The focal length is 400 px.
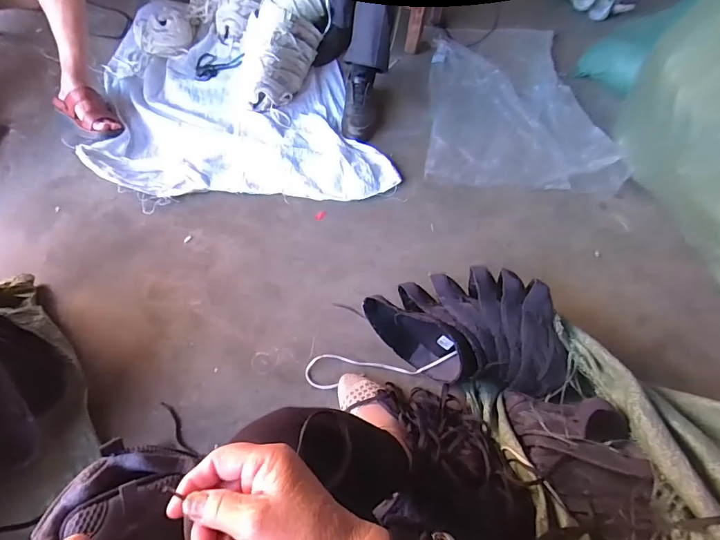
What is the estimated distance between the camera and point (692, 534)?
1.729ft

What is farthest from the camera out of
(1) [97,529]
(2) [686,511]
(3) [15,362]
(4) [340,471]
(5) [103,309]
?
(5) [103,309]

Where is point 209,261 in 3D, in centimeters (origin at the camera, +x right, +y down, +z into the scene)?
(-35.4, -2.0, 94.0)

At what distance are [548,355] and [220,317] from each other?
2.150 ft

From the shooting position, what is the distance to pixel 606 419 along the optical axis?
75.1 cm

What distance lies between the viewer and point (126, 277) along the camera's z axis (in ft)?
2.987

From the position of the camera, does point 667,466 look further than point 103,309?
No

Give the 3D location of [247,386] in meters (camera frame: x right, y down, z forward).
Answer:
(-0.220, 0.227, 0.780)

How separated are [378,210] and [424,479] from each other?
25.38 inches

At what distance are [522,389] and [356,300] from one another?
371 millimetres

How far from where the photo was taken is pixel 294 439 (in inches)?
13.70

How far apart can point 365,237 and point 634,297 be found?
2.201 ft

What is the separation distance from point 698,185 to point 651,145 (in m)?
0.151

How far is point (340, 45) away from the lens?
4.571 feet

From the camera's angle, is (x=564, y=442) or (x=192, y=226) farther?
(x=192, y=226)

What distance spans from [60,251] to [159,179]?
0.285m

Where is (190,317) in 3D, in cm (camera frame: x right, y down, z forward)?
(-36.4, 10.3, 85.8)

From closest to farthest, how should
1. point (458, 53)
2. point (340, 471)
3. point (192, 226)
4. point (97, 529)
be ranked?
point (97, 529) < point (340, 471) < point (192, 226) < point (458, 53)

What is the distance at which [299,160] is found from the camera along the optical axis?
3.647 ft

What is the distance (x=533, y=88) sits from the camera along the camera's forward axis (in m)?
1.338

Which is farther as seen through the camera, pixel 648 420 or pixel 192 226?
pixel 192 226

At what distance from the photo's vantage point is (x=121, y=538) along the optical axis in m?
0.279

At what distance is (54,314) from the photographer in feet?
2.746
